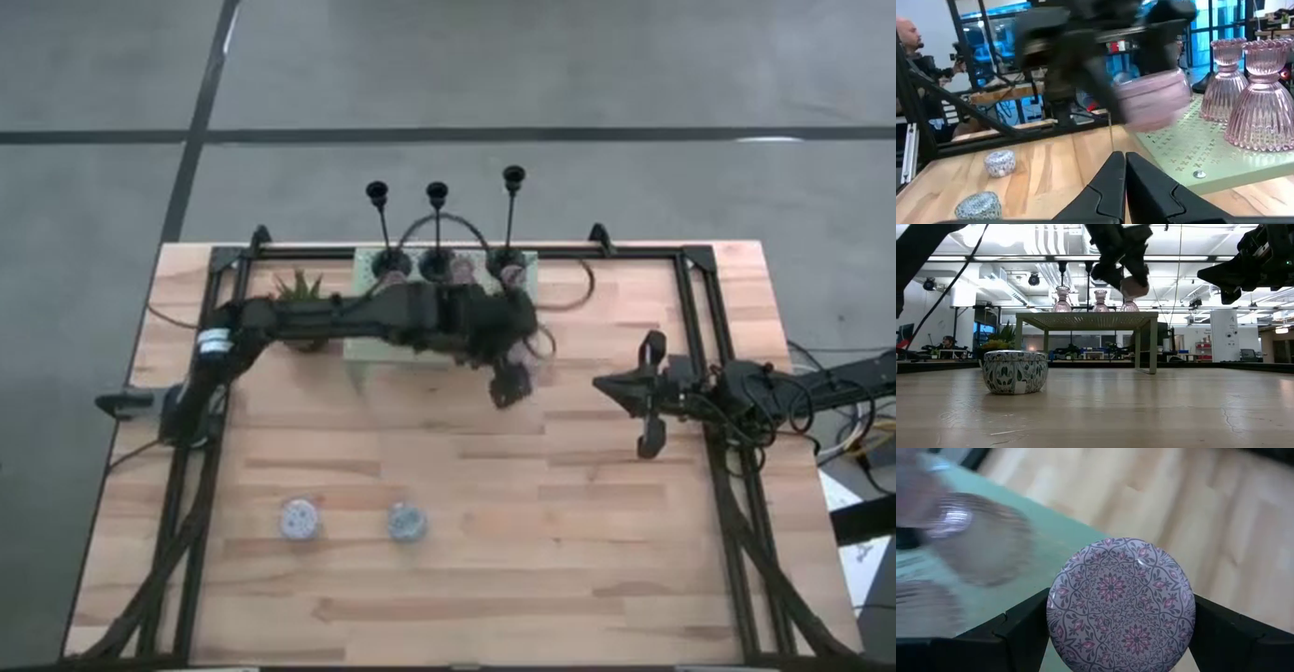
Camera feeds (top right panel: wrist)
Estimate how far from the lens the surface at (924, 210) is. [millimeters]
467 millimeters

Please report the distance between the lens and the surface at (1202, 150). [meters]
0.246 meters

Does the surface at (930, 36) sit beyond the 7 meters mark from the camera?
no

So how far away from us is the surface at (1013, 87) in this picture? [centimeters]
172.2 centimeters

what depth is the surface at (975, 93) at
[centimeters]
171.1 centimeters

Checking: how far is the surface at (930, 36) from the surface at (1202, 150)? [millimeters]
4051 millimeters

